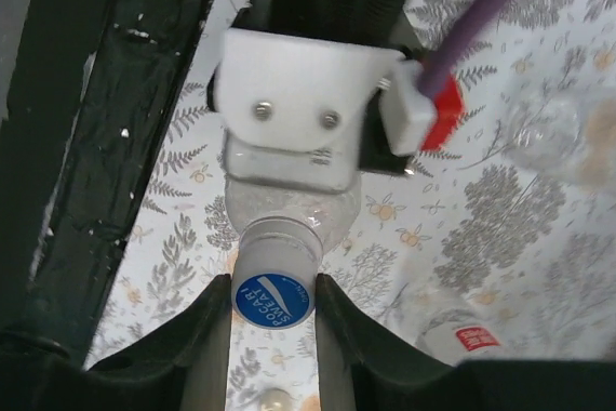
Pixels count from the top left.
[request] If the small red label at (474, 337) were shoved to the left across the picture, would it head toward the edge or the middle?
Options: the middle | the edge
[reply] the middle
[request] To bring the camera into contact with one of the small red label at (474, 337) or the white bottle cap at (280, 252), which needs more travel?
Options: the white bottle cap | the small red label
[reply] the small red label
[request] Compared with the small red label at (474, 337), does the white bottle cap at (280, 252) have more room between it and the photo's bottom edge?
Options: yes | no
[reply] yes
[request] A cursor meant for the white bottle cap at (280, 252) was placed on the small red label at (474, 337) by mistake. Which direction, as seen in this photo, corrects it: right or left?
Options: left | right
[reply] left
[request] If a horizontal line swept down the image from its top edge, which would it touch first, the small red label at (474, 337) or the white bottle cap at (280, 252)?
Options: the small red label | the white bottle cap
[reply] the white bottle cap
